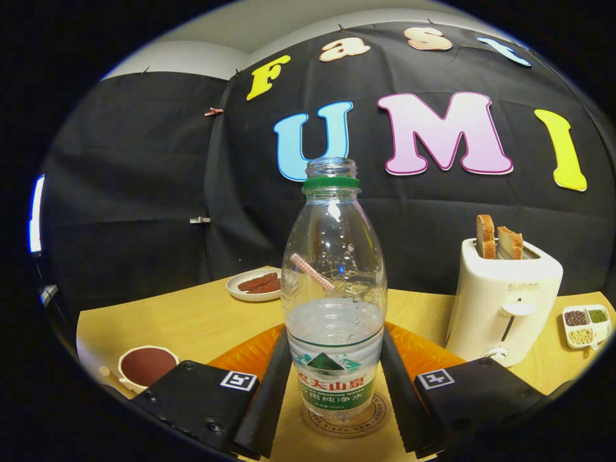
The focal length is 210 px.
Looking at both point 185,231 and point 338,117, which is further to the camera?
point 185,231

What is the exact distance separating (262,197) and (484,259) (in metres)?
0.749

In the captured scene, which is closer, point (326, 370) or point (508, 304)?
point (326, 370)

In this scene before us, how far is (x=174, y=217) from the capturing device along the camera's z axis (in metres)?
0.861

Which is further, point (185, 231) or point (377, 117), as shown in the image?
point (185, 231)

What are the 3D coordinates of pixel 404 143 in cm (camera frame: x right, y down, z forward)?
(23.5, -26.0, 45.0)

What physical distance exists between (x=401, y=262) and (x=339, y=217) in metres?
0.455

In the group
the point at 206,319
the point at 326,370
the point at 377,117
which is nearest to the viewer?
the point at 326,370

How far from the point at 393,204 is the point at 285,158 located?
41.8cm

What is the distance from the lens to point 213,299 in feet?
1.570

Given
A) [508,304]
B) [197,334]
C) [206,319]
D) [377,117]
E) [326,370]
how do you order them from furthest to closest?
[377,117] > [206,319] > [197,334] > [508,304] > [326,370]

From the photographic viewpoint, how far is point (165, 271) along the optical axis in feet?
2.636

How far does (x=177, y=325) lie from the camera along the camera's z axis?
33.4 cm

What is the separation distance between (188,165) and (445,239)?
114.3cm

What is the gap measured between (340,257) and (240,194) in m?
0.864

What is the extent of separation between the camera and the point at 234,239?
0.934m

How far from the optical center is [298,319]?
9.9 cm

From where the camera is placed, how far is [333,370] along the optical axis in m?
0.089

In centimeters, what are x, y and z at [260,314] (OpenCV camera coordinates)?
(-10.5, 19.8, 40.1)

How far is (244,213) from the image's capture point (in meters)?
0.880

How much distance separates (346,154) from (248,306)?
1.696ft

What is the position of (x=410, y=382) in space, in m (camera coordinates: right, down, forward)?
(0.041, 0.075, 0.059)

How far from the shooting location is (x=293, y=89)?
2.183 feet
